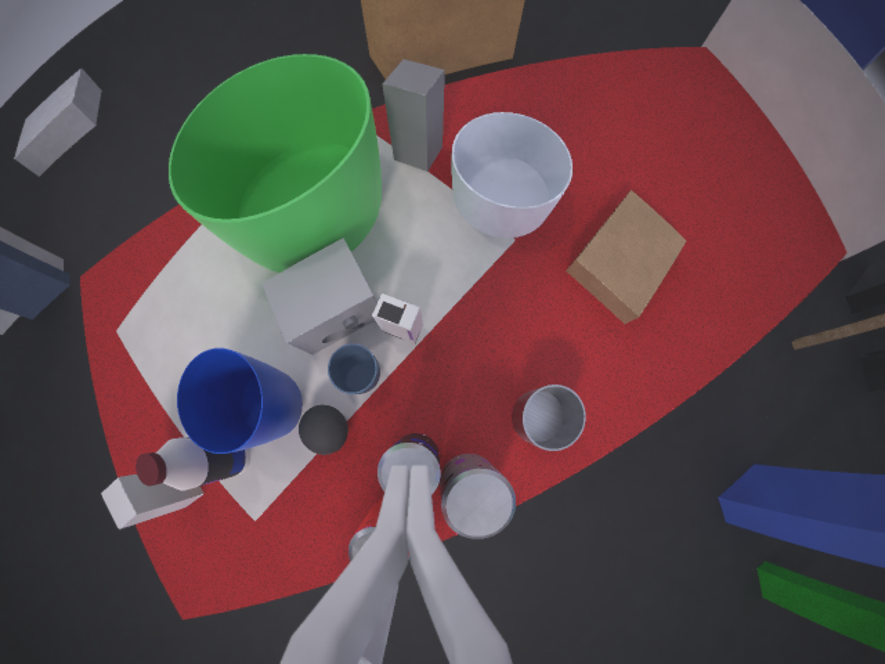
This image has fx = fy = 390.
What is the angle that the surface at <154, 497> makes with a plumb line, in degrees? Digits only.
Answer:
0
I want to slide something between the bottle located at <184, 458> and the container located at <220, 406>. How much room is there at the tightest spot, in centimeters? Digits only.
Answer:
1.1
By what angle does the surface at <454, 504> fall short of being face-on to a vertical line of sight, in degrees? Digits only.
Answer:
1
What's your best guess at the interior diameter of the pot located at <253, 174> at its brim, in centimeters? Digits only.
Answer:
22.6
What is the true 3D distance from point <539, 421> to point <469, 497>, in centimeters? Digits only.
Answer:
16.3
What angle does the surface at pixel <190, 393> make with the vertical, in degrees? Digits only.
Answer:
1
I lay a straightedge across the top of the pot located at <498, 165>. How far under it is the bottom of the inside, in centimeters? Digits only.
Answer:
8.5
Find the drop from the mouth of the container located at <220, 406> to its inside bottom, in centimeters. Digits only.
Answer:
12.8
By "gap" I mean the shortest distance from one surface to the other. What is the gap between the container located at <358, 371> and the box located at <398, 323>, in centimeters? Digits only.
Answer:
2.9
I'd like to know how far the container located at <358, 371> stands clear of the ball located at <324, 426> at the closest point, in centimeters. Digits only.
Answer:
2.2
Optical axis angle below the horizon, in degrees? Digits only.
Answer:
79
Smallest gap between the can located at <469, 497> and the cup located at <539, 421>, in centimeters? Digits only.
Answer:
4.5
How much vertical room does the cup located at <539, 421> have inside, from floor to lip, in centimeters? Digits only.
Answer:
6.4
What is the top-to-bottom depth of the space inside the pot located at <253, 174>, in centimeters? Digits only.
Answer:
16.7
